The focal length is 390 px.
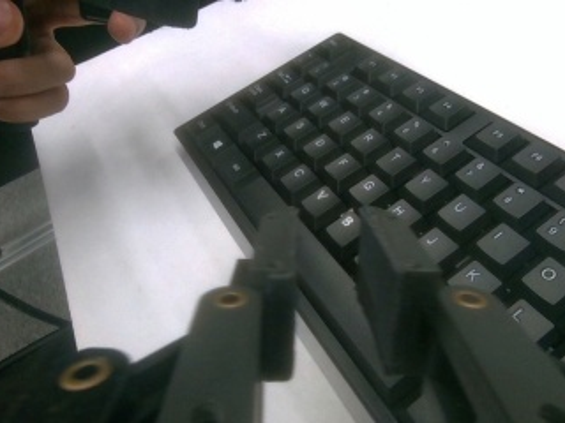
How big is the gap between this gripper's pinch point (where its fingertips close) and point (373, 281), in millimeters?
28

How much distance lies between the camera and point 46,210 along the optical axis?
4.022 feet

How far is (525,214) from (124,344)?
0.174 metres

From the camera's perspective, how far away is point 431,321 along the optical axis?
2.71 inches

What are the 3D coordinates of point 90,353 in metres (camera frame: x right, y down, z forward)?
(-0.030, 0.023, 0.061)

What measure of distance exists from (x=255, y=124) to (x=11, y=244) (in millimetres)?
1259

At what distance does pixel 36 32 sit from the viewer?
0.201 m

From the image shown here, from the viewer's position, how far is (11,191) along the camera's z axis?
1336 mm

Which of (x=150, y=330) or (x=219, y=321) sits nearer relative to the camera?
(x=219, y=321)

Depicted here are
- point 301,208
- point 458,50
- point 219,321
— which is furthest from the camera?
point 458,50

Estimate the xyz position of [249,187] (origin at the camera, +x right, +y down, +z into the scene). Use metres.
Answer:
(-0.016, -0.012, 0.187)

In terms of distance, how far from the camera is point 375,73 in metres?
0.214

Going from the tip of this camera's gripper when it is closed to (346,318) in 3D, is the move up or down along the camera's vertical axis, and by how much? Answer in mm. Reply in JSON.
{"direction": "down", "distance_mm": 32}

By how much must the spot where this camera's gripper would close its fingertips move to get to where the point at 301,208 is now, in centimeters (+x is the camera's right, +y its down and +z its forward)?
(-0.4, -0.8, 6.0)

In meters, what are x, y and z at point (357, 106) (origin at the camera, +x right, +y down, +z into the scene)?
(0.039, -0.055, 0.198)

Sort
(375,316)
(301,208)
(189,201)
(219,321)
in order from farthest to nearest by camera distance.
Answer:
(189,201)
(301,208)
(375,316)
(219,321)

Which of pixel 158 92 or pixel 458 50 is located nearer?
pixel 458 50

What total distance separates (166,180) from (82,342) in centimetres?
9.8

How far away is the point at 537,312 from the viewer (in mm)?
118

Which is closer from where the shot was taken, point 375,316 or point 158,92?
point 375,316

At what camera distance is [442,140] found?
170 millimetres

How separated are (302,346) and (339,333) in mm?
24

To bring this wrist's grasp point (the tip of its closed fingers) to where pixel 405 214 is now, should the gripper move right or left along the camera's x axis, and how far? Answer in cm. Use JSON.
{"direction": "right", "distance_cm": 3.7}

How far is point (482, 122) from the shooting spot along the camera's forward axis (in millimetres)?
174

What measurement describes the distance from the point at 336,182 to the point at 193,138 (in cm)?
9.6

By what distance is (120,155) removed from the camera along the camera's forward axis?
0.843 ft

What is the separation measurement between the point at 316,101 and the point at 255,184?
0.209 feet
